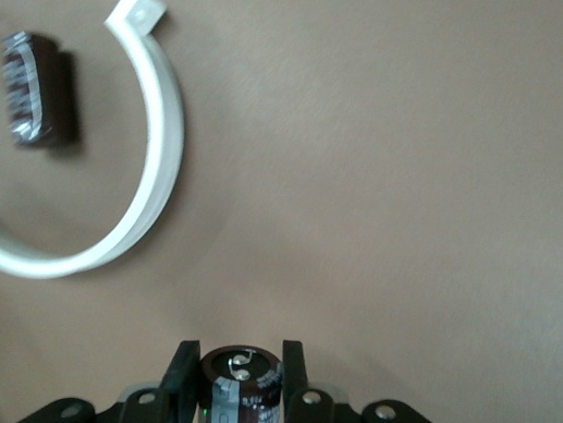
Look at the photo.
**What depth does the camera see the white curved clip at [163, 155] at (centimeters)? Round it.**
Estimated at 22 centimeters.

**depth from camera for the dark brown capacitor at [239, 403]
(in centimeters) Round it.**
Looks like 13 centimeters.

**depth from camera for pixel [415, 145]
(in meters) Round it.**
Looks like 0.21 meters.

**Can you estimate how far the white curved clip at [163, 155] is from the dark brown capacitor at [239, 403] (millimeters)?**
Somewhere around 134 millimeters.

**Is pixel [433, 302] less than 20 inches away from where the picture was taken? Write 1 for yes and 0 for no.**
1

